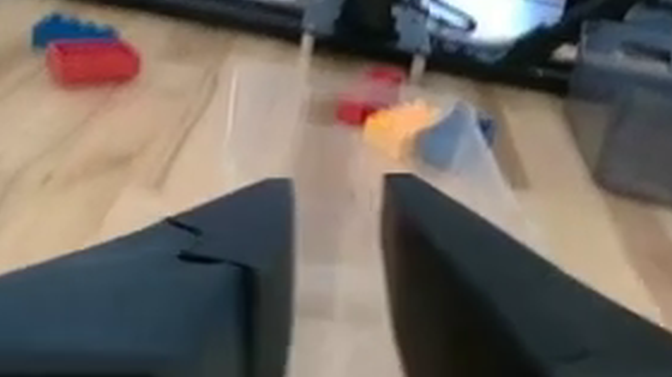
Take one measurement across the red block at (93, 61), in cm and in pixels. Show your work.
Actual span: about 6.8 cm
Edge pixels: (49, 64), (138, 60)
Span in the image = sqrt((138 - 49)^2 + (64 - 60)^2) = 89 px
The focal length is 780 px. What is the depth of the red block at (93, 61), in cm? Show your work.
Depth = focal length * actual span / span in the image = 780 * 6.8 / 89 = 59.6 cm
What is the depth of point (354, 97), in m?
0.643
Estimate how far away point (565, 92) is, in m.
0.747
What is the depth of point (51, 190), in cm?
45.3
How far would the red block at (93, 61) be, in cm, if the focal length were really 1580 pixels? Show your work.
Depth = focal length * actual span / span in the image = 1580 * 6.8 / 89 = 120.7 cm
